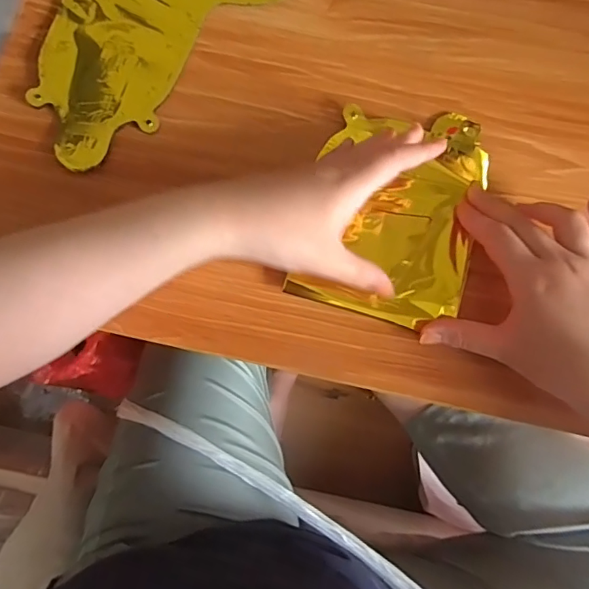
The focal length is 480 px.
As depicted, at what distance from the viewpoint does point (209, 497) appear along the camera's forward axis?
53.5cm

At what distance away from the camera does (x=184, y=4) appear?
37.8cm

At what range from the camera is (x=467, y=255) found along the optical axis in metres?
0.362

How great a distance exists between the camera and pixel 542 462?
539mm

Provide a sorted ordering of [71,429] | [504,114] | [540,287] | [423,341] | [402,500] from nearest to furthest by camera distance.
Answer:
1. [540,287]
2. [423,341]
3. [504,114]
4. [71,429]
5. [402,500]

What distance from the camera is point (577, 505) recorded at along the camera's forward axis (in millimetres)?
529

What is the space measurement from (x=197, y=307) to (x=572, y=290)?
24.0cm

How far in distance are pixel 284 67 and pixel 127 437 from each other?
16.75 inches

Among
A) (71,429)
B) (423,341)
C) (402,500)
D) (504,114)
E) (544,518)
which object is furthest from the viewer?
(402,500)

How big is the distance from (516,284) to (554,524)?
0.342 metres

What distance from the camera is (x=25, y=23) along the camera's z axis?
37.0cm

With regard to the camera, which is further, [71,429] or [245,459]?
[71,429]

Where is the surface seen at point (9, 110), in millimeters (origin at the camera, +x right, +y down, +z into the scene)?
(-223, -144, 355)

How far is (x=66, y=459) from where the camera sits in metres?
0.627

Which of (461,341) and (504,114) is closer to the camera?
(461,341)

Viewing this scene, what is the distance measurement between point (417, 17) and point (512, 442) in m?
0.437

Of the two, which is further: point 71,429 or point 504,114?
point 71,429

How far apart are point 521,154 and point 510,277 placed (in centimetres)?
12.1

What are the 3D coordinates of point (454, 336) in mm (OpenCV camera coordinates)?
(108, 26, 339)

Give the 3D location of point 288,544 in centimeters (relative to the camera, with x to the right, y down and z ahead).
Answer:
(-0.6, 22.5, 47.6)

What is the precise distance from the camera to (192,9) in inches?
14.88

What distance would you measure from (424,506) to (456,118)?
2.553 ft

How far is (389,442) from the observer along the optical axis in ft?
3.219
